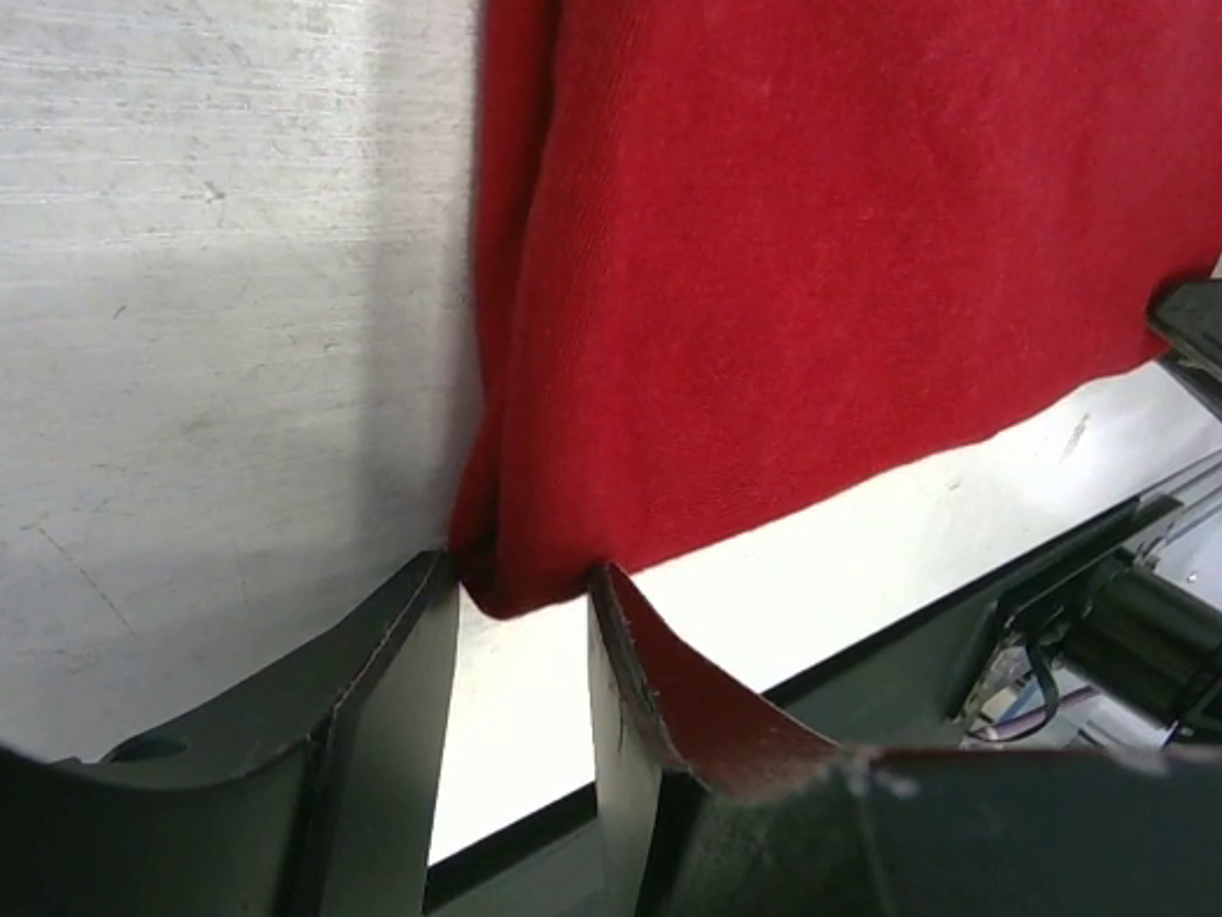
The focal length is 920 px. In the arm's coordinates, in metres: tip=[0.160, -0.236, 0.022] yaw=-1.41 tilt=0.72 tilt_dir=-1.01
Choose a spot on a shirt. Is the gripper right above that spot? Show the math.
Shirt: at (857, 211)
Where the gripper would land: (517, 580)
Offset right in the picture ~ 0.082 m
Offset up in the picture ~ 0.041 m
Picture right, in the arm's axes = (cos(yaw), sin(yaw)) = (cos(-1.41), sin(-1.41)) = (0.160, -0.987)
Picture up, in the arm's axes = (-sin(yaw), cos(yaw)) = (0.987, 0.160)
Move = offset right * picture right + offset up * picture up = 0.082 * (0.160, -0.987) + 0.041 * (0.987, 0.160) = (0.054, -0.074) m
Goal = tip + move = (0.160, -0.236) + (0.054, -0.074) = (0.214, -0.310) m
Distance to move = sqrt(0.054**2 + (-0.074)**2) = 0.092 m
Lined up (within 0.02 m)? 0.092 >= 0.02, so no
